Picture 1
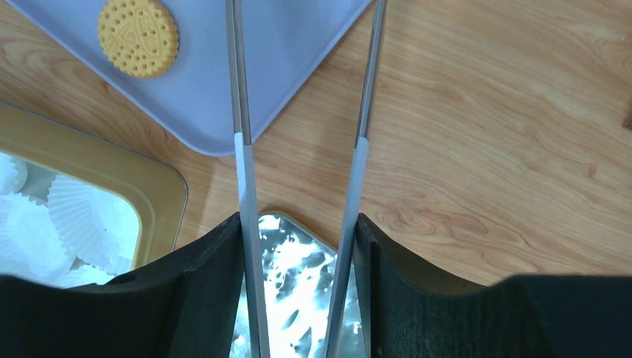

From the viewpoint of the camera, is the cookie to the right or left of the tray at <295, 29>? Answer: left
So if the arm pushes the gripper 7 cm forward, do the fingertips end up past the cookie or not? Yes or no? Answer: No
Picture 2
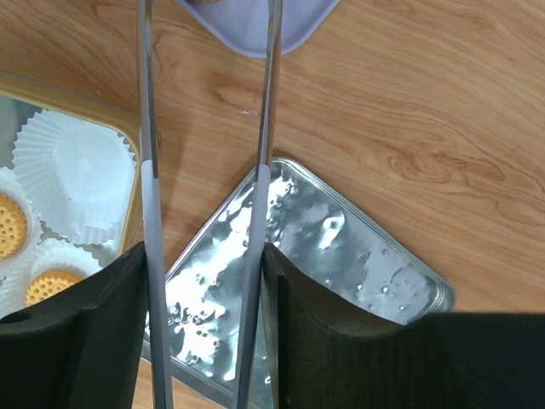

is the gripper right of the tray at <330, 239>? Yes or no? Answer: No
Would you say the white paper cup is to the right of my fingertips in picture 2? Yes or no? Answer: No
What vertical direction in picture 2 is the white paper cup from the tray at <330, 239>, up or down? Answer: up
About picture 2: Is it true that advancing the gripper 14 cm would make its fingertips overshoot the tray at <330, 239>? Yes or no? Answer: Yes
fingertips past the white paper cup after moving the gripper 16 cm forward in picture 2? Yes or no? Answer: Yes
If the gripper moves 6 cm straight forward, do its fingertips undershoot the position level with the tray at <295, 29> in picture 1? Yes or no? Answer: Yes
